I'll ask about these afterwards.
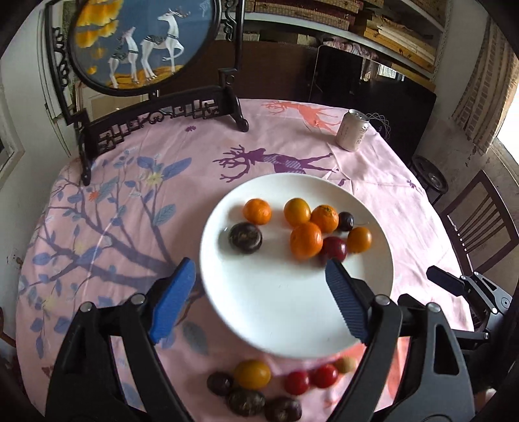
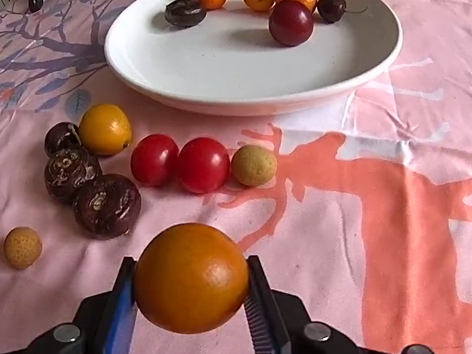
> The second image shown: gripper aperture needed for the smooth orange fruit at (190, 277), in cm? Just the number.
3.6
